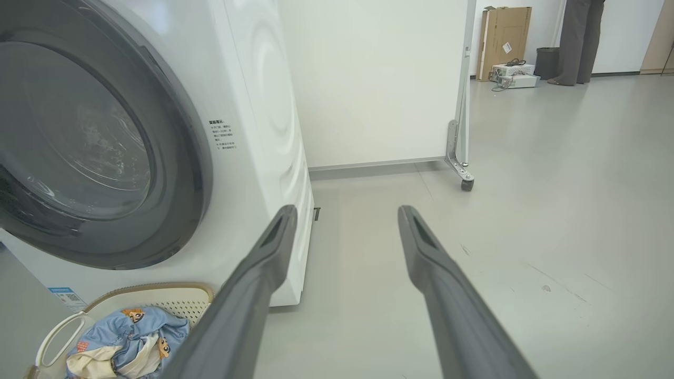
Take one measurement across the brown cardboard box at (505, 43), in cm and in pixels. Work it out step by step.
Actual size ≈ 41.1 cm
Edge pixels: (480, 41), (525, 46)
Size in the image = √((525 - 480)² + (46 - 41)²) = 45 px
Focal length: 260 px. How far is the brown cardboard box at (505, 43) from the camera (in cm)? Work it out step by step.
Distance from the camera = focal length · actual size / size in the image = 260 · 41.1 / 45 = 237.5 cm
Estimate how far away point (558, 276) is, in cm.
60.8
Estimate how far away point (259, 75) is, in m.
0.459
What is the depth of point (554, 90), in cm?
201.7
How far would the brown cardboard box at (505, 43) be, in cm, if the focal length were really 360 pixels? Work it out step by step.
Distance from the camera = focal length · actual size / size in the image = 360 · 41.1 / 45 = 328.8 cm
